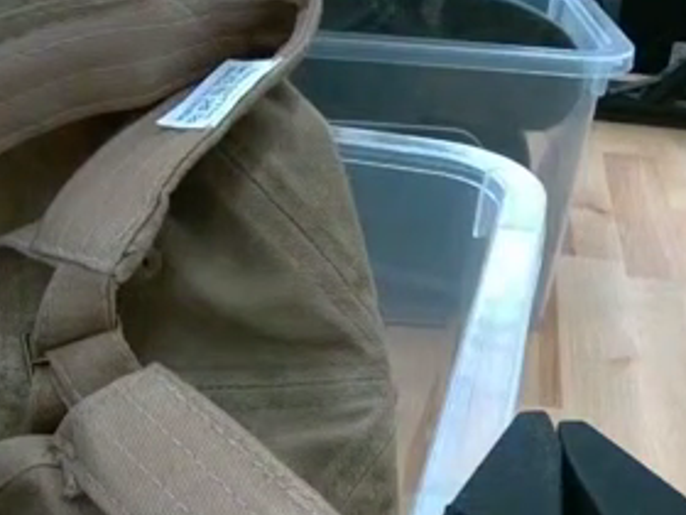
<question>What distance is the spot at (648,378) from the camera at? Use centimetres.</question>
<answer>Approximately 37.9 cm</answer>
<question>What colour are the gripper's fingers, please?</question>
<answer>Black</answer>
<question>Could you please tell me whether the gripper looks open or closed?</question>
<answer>The gripper looks closed, or very nearly so.</answer>
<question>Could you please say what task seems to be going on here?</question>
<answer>Possibly sorting a cap with clear bins</answer>
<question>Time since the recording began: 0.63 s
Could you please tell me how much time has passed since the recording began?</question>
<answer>0.63 s have passed since the recording began.</answer>
<question>what depth is the tan cap at (23,285) at
Use centimetres.</question>
<answer>Approximately 20.9 cm</answer>
<question>Is the spot at (356,261) at less than 16 cm from the camera? (Y/N)</question>
<answer>N</answer>
